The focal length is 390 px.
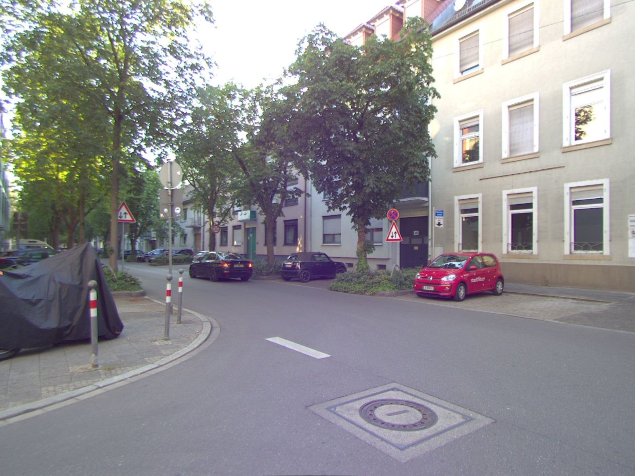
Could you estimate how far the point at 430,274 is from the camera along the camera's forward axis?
12496mm

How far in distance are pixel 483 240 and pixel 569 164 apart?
14.5ft

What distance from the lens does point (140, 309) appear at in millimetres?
8933

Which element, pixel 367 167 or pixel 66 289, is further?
pixel 367 167

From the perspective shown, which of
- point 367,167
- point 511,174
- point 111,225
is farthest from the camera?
point 511,174

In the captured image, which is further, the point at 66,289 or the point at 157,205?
the point at 157,205

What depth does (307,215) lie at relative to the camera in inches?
1122

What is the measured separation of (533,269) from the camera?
51.9 ft

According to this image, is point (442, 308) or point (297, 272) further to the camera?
point (297, 272)

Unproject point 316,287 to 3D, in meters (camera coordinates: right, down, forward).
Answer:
(-0.06, 1.86, 15.12)

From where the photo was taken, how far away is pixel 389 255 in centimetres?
2223

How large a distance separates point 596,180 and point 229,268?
1510 centimetres

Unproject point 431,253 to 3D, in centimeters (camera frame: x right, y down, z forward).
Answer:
(484, 63, 1657)

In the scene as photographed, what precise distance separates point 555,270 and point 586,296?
120 inches

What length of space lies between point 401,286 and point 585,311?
18.9 feet

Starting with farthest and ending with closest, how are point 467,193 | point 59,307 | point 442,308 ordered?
point 467,193 > point 442,308 > point 59,307

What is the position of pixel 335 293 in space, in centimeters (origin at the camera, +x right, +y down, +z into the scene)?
(61, 177, 1292)

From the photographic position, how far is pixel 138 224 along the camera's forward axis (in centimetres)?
4634

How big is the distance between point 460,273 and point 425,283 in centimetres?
112

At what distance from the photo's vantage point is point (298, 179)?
29397 mm

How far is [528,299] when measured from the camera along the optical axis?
39.2 ft

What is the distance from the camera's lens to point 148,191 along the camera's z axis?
157ft

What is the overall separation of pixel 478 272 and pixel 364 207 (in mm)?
4782
